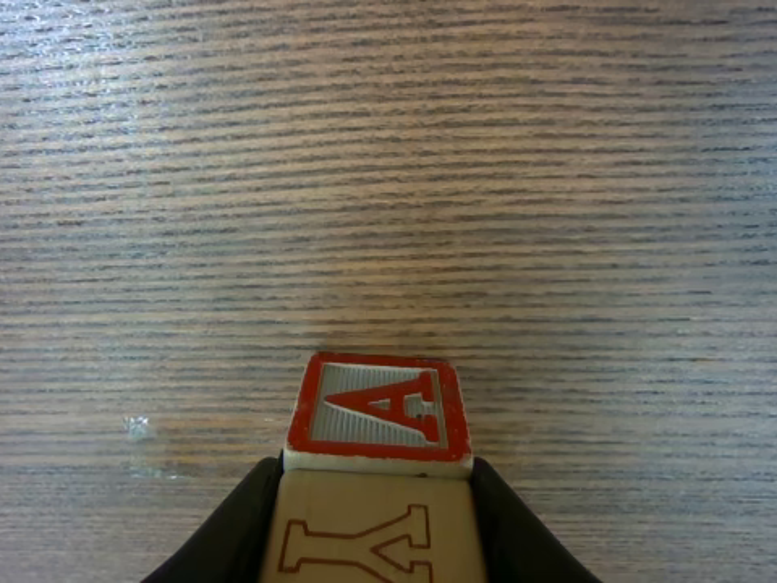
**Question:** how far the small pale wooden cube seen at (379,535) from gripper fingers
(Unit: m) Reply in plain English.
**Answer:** Measured at the fingertips, my distance to the small pale wooden cube seen at (379,535) is 0.025m.

